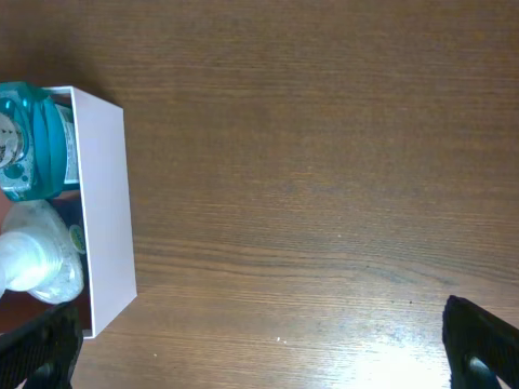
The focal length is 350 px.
Quick one: fingertip distance to the teal mouthwash bottle @ column 12, row 138? (in cm) Return JSON.
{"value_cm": 18.4}

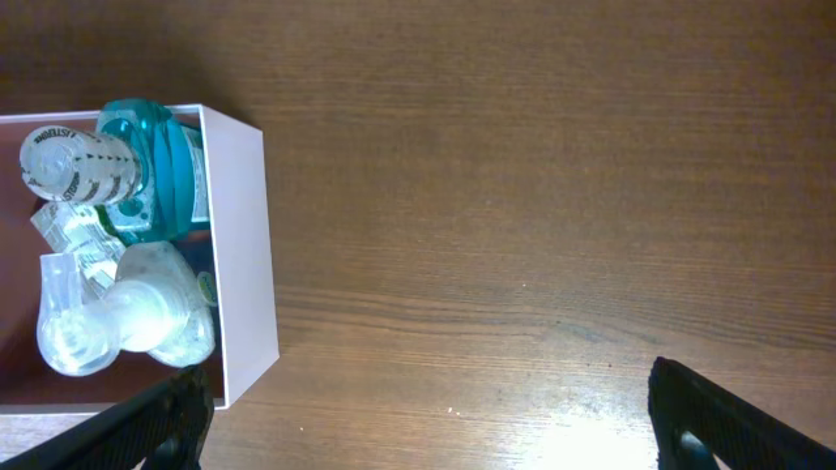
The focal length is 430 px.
Quick one: fingertip distance to the teal mouthwash bottle @ column 128, row 169? (in cm) Return JSON.
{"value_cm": 18.3}

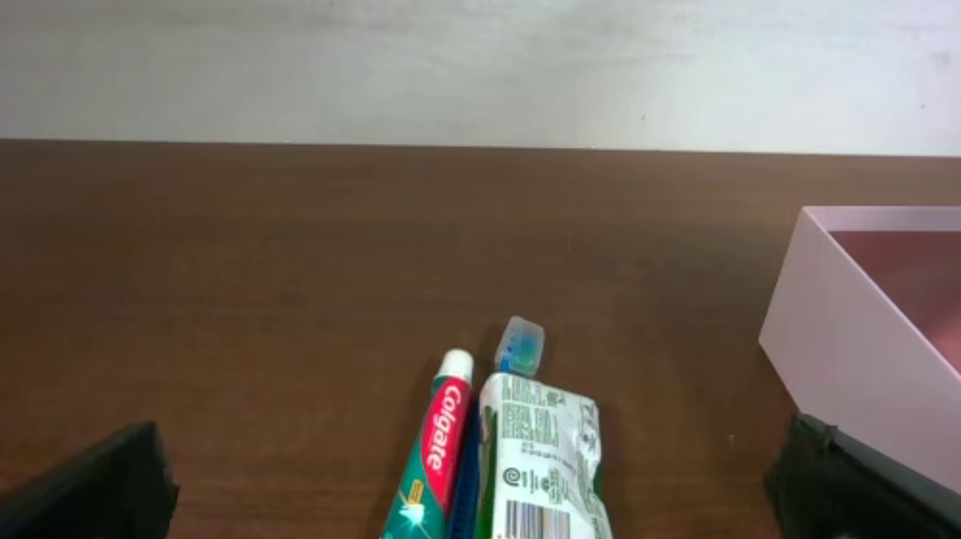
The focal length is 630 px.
Quick one: fingertip distance to the box @ column 948, row 283? (in cm) Return JSON.
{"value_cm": 37.7}

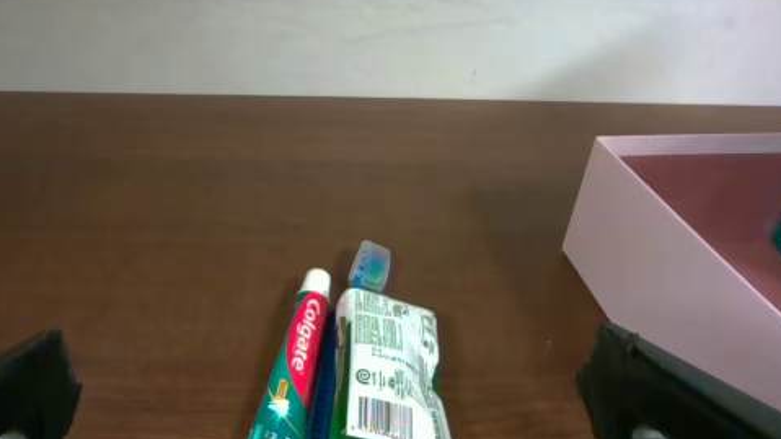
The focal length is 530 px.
Quick one: fingertip distance to the box @ column 685, row 199? (in cm) Return JSON.
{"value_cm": 36.7}

